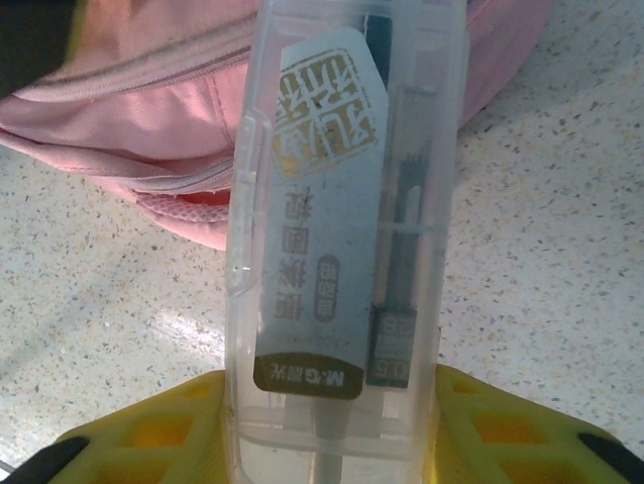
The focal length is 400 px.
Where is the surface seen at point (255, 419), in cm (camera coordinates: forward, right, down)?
(7.8, -1.3, 3.6)

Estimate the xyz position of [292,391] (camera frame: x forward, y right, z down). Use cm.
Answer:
(7.6, -0.6, 2.9)

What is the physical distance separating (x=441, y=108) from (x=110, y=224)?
23.9 cm

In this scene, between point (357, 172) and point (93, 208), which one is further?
point (93, 208)

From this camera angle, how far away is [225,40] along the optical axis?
139 mm

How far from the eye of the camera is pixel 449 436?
0.206 feet

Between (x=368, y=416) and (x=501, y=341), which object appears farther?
(x=501, y=341)

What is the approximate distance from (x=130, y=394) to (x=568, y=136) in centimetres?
29.7

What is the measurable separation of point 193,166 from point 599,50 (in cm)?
20.2

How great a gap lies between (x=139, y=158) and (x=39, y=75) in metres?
0.04

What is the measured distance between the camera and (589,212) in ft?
0.64

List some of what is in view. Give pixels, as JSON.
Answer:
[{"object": "clear stationery case", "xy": [331, 202]}]

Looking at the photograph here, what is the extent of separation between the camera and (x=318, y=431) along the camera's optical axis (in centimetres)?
7.7

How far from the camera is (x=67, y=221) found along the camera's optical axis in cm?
26.2

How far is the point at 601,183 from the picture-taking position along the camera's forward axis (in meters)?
0.19

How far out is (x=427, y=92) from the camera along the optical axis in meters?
0.08

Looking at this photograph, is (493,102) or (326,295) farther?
(493,102)

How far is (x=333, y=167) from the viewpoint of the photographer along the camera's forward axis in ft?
0.25
